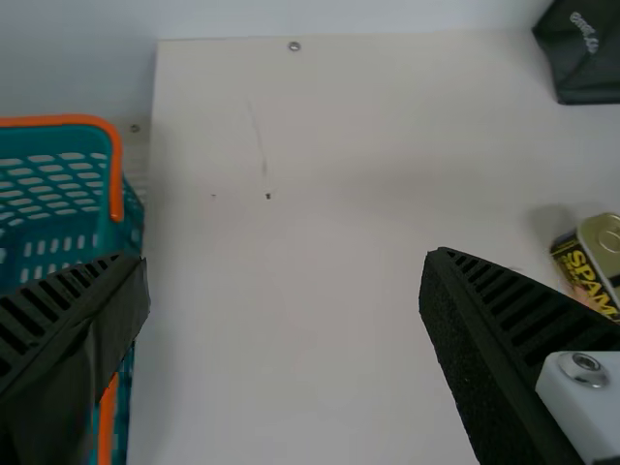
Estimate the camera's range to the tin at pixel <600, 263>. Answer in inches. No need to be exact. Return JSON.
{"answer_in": 13}
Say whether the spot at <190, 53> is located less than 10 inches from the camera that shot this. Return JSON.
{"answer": false}
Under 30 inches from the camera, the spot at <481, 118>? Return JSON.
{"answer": true}
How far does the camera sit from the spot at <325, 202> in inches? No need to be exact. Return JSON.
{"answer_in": 16}
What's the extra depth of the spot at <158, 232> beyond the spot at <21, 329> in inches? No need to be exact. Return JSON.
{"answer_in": 12}
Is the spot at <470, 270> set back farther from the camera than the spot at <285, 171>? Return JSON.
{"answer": false}
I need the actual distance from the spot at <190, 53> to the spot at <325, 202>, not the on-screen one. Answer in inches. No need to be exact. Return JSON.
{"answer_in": 10}
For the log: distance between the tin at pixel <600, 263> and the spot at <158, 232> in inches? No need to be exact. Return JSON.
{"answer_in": 16}
